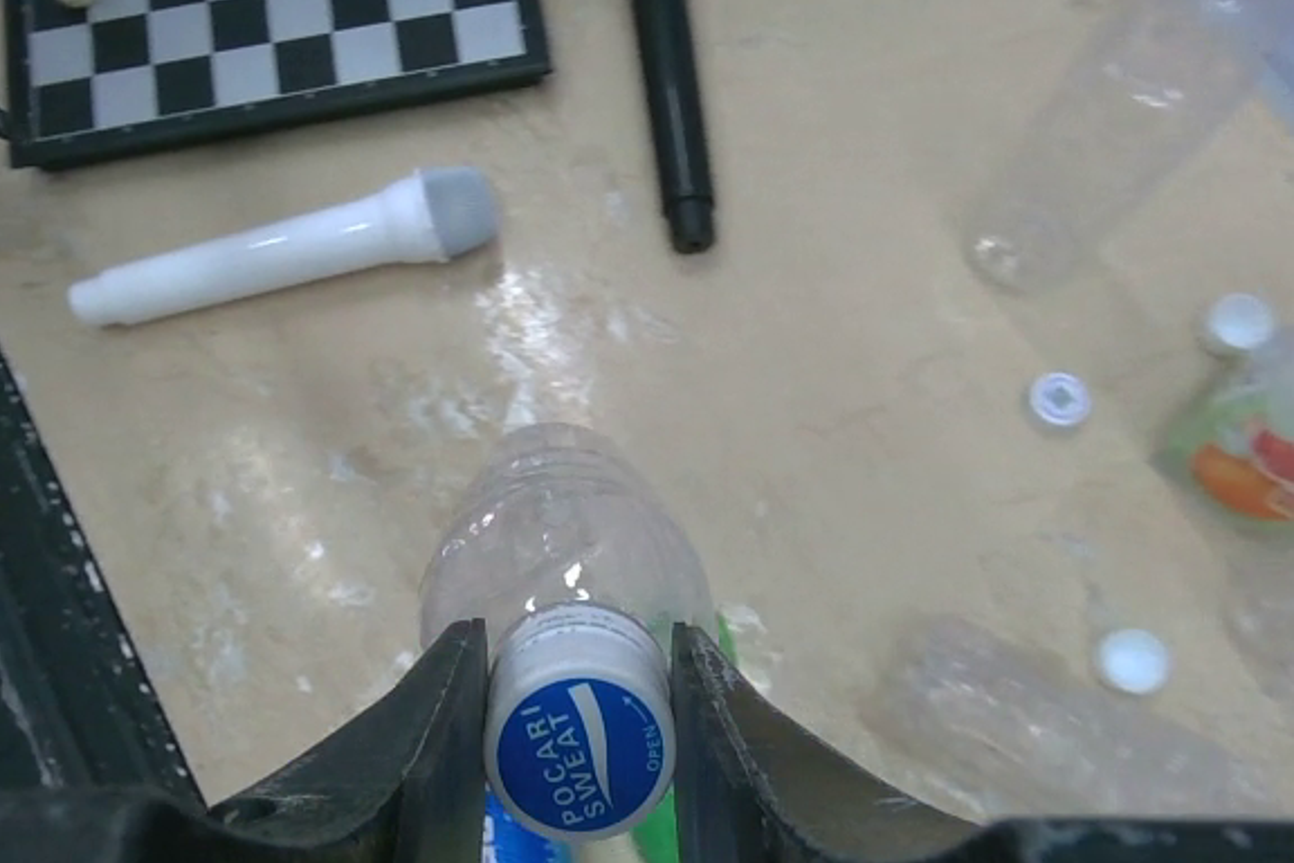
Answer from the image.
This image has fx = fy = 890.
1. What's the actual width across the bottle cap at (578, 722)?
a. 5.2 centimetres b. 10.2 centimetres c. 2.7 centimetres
c
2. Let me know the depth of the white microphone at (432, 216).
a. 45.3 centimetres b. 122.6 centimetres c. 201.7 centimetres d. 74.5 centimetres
a
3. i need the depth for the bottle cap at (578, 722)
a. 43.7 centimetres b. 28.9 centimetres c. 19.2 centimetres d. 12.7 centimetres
d
